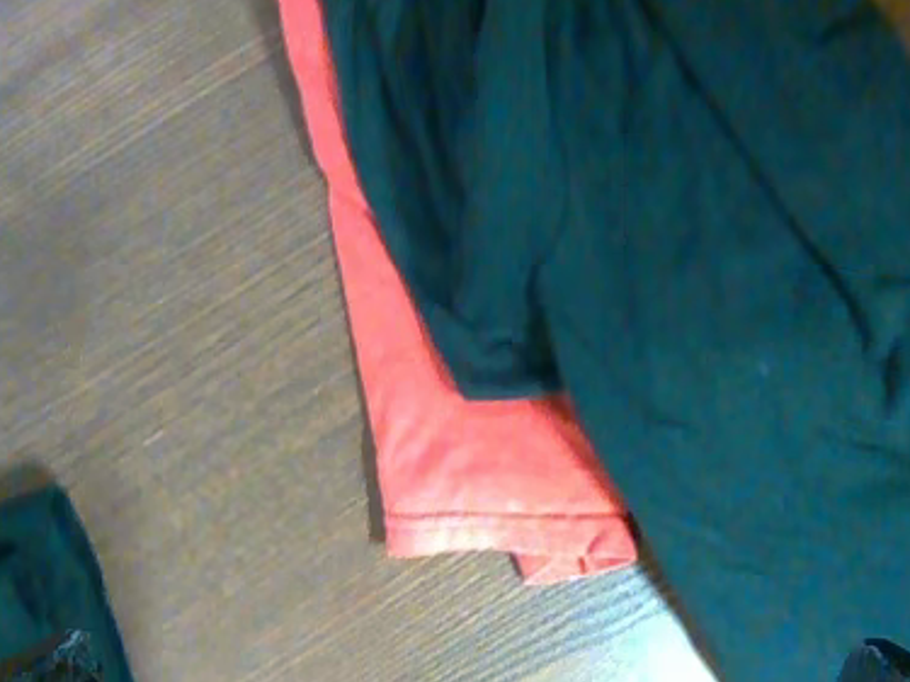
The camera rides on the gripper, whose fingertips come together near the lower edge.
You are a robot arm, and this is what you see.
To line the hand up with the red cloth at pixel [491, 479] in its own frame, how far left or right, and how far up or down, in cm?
Move 0.8 cm right and 8.5 cm down.
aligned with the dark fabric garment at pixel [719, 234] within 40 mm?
no
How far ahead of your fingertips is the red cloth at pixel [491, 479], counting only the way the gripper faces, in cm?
That'd be 18.6 cm.
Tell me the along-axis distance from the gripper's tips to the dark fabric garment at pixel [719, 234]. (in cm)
Close to 21.5 cm.
